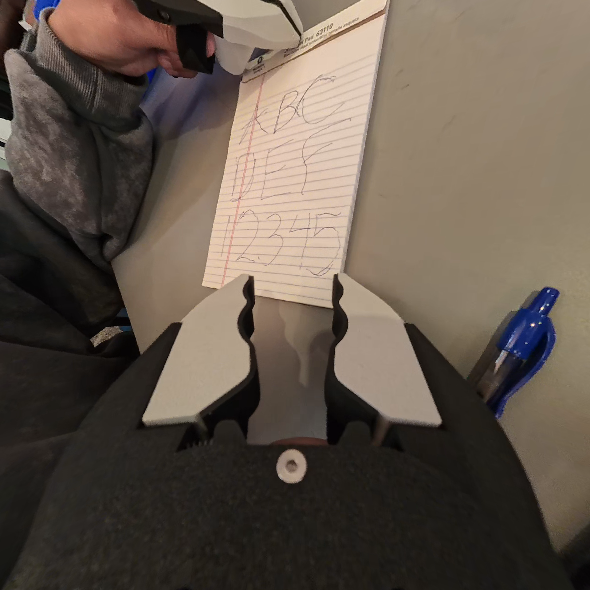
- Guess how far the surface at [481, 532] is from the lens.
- 4.1 centimetres
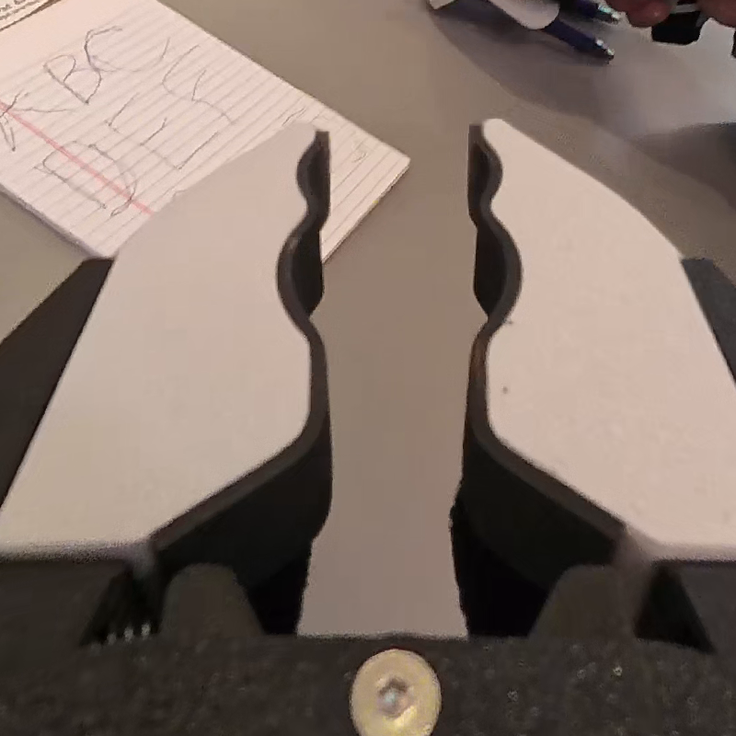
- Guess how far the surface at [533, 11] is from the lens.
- 36.9 centimetres
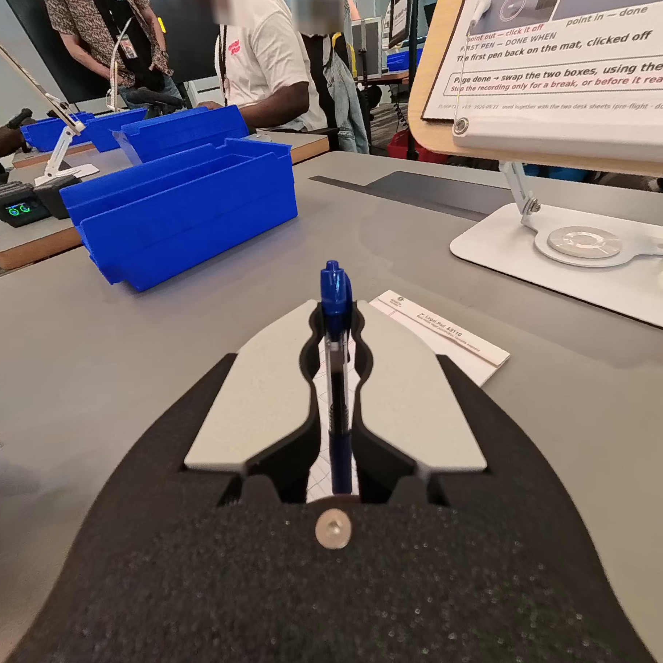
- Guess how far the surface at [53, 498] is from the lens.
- 20.4 centimetres
